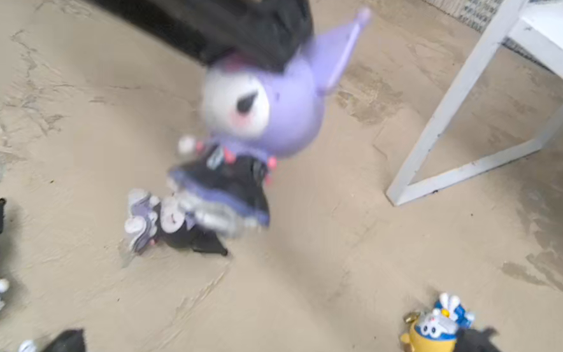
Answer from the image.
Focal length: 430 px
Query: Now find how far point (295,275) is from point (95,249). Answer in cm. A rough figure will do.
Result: 13
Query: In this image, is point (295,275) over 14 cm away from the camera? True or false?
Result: True.
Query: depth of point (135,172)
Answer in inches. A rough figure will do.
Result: 12
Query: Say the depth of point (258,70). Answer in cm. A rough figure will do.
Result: 11
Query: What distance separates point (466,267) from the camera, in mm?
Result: 327
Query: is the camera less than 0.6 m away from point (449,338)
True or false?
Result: True.
